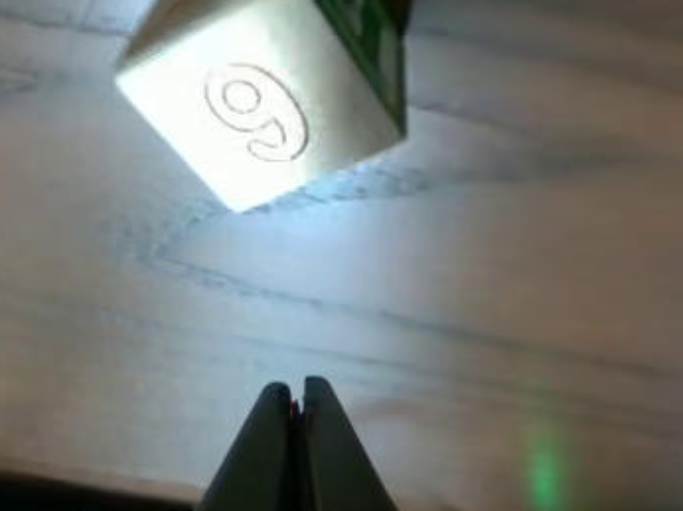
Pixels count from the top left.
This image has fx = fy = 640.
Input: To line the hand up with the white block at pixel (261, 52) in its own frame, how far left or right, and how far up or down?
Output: 3mm to the left, 55mm up
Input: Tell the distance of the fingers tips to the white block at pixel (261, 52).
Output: approx 55mm
